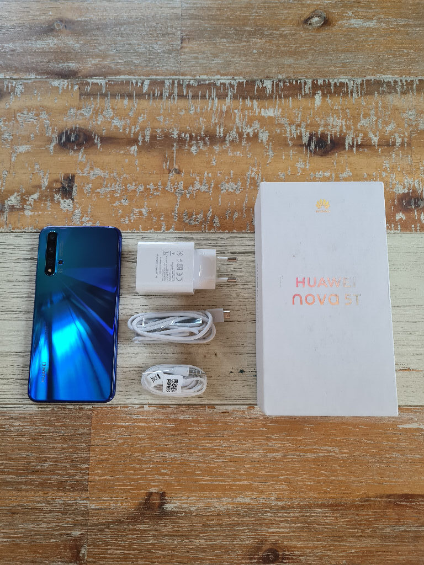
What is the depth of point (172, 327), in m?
0.356
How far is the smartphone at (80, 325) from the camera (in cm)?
37.1
